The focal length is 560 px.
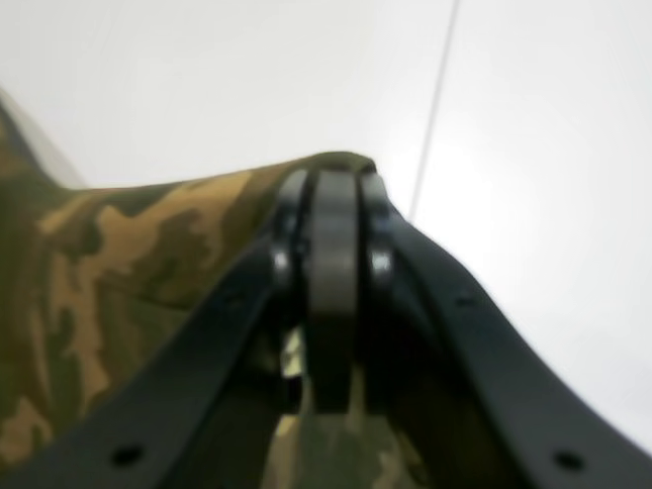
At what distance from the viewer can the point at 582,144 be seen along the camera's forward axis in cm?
22.6

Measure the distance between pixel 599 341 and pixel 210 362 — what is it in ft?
0.629

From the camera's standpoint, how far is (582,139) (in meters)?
0.226

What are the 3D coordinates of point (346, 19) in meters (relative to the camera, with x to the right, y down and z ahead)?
(0.009, -0.099, 0.248)

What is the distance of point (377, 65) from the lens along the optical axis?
0.243 meters

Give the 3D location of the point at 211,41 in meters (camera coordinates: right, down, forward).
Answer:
(-0.052, -0.092, 0.257)

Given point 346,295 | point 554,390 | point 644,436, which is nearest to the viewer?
point 554,390

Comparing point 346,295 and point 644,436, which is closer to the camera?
point 346,295

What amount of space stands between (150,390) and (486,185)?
0.190m

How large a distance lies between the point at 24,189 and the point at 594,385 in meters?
0.246

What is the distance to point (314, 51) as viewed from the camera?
248mm

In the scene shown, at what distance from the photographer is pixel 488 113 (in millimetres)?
233

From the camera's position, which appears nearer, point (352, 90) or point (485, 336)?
point (485, 336)

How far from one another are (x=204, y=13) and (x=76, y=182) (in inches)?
3.87

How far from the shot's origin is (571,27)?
23.2 centimetres

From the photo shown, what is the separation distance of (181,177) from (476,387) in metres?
0.211

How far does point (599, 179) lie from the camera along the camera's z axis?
0.223 meters

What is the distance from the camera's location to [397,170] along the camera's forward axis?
236 mm

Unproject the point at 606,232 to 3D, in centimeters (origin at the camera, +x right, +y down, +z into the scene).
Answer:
(11.3, -0.5, 22.0)

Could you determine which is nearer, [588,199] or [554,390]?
[554,390]

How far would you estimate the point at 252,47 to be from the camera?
0.832 feet

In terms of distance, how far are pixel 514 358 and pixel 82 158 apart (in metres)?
0.245

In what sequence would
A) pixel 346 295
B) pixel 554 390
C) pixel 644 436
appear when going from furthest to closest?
pixel 644 436
pixel 346 295
pixel 554 390
